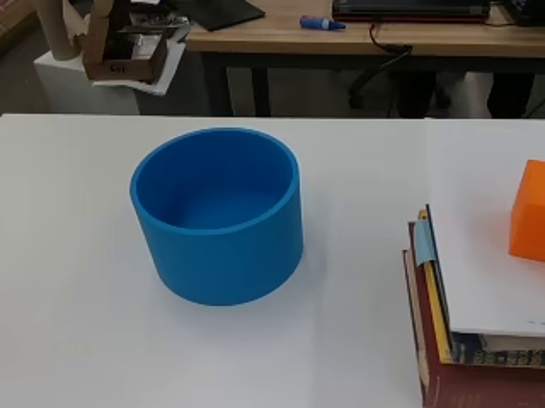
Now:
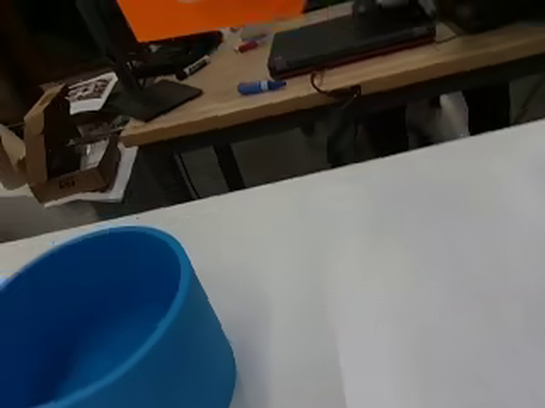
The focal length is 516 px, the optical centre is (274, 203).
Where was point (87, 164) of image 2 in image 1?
[139, 54]
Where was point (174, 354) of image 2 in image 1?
[285, 223]
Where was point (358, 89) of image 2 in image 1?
[409, 49]
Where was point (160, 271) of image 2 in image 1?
[263, 168]
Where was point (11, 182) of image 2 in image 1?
[60, 53]
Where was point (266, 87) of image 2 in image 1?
[327, 26]
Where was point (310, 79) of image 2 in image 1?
[369, 29]
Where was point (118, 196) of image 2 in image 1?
[162, 90]
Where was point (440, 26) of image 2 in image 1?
[494, 11]
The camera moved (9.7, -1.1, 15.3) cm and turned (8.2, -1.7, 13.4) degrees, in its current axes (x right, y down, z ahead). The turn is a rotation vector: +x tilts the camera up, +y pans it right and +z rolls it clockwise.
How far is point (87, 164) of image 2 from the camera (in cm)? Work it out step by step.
Match in image 1: (139, 54)
Lens distortion: small
Without the rotation = (139, 54) rotated by (-8.2, 1.7, -13.4) degrees = (137, 164)
Shift in x = 137 − 87 = 50 px
Pixels from centre = 137 − 274 = -137 px
Depth = (focal length × move right − pixels from centre × move ahead) ÷ shift = (516 × 9.7 − (-137) × 15.3) ÷ 50 = (5005.2 − (-2096.1)) ÷ 50 = 7101.3 ÷ 50 = 142.0 cm
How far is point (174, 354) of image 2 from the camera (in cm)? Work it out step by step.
Match in image 1: (285, 223)
Lens distortion: small
Without the rotation = (285, 223) rotated by (-8.2, 1.7, -13.4) degrees = (314, 292)
Shift in x = 314 − 174 = 140 px
Pixels from centre = 314 − 274 = 40 px
Depth = (focal length × move right − pixels from centre × move ahead) ÷ shift = (516 × 9.7 − 40 × 15.3) ÷ 140 = (5005.2 − 612) ÷ 140 = 4393.2 ÷ 140 = 31.4 cm
